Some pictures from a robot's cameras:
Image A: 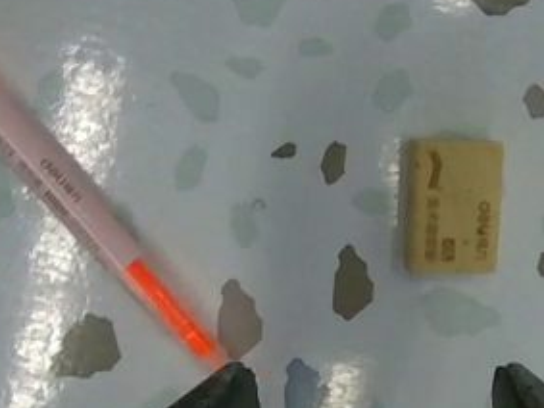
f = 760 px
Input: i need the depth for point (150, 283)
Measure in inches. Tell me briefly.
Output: Roughly 7.4 inches from the viewpoint.
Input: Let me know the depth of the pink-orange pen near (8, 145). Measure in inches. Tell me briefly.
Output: Looks like 7.2 inches.
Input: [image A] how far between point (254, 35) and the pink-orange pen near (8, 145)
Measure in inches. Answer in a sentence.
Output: I'd say 2.4 inches.
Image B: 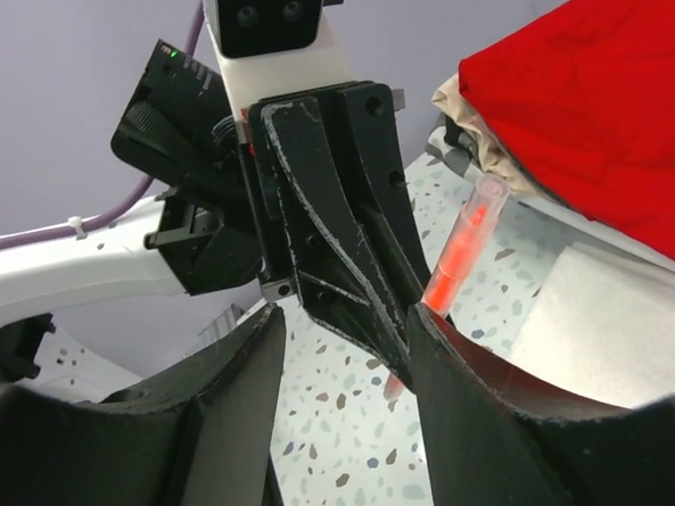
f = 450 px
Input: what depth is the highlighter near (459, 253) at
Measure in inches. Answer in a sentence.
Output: The camera is 4.7 inches from the highlighter near (459, 253).
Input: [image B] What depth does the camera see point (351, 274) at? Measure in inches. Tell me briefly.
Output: 7.2 inches or so.
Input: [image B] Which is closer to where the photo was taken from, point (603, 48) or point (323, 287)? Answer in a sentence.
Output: That would be point (323, 287).
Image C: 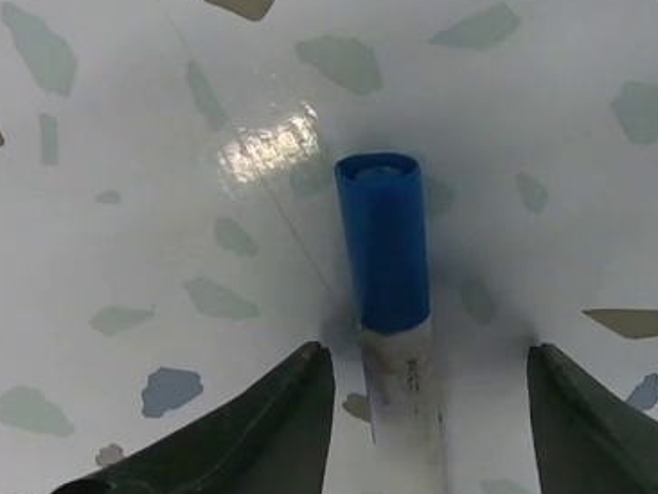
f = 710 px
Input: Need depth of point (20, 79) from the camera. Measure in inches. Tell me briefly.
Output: Somewhere near 5.5 inches.
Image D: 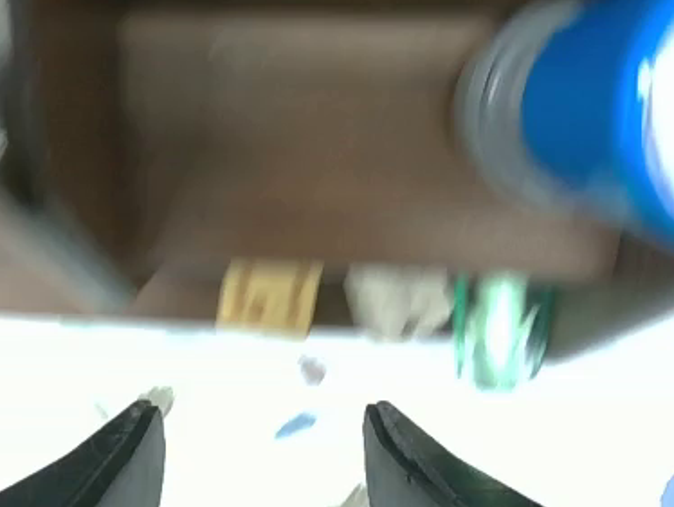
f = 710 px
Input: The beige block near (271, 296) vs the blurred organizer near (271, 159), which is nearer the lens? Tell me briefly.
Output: The blurred organizer.
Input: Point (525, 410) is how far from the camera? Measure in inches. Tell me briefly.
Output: 9.2 inches.
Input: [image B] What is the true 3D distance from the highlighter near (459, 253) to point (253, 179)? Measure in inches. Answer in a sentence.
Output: It's about 4.6 inches.
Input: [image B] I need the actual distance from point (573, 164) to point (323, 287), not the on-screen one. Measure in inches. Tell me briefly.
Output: Straight line: 12.6 inches.
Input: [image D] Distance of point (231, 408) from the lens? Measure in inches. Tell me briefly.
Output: Somewhere near 9.0 inches.
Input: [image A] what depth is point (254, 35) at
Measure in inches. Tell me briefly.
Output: Roughly 7.4 inches.
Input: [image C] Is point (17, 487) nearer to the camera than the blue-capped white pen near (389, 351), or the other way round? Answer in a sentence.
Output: The blue-capped white pen near (389, 351) is closest.
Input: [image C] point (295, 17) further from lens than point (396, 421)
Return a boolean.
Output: False
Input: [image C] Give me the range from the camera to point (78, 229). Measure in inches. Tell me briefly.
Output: Close to 6.1 inches.
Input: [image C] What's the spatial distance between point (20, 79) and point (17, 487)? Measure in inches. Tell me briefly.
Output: ~4.4 inches
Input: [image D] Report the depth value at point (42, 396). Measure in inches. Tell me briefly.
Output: Close to 8.9 inches.
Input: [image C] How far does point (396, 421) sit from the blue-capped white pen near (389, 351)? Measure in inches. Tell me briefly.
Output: Close to 0.8 inches.
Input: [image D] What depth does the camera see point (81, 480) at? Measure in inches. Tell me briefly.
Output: About 3.7 inches.
